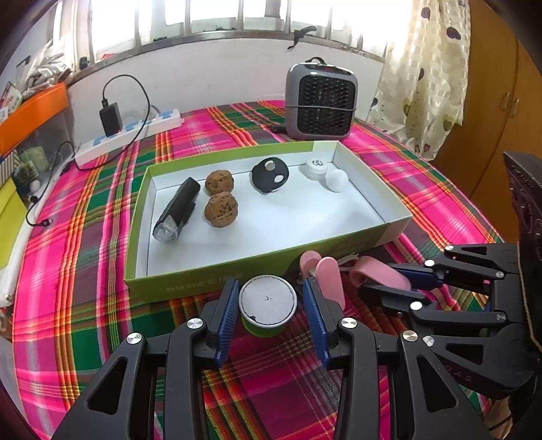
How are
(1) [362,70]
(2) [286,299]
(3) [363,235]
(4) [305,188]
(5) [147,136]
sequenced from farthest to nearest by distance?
(1) [362,70] > (5) [147,136] > (4) [305,188] > (3) [363,235] > (2) [286,299]

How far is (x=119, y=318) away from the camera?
123 mm

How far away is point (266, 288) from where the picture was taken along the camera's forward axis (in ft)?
0.390

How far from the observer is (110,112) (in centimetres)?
27.4

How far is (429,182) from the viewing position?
27.9 centimetres

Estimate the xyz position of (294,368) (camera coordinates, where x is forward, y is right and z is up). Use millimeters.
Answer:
(114, 16, -90)

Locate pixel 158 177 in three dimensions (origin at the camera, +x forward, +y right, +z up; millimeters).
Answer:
(210, -129, 60)

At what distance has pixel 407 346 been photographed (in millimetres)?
58

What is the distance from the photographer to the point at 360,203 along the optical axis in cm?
22.0

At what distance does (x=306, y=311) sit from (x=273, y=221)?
103 millimetres

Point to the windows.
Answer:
(236,13)

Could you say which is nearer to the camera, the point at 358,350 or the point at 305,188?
the point at 358,350

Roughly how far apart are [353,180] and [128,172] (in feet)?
1.041

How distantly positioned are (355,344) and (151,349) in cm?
8.0

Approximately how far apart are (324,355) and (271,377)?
0.214ft

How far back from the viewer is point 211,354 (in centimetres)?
6.6

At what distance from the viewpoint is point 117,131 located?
1.025 feet

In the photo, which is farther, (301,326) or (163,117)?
(163,117)
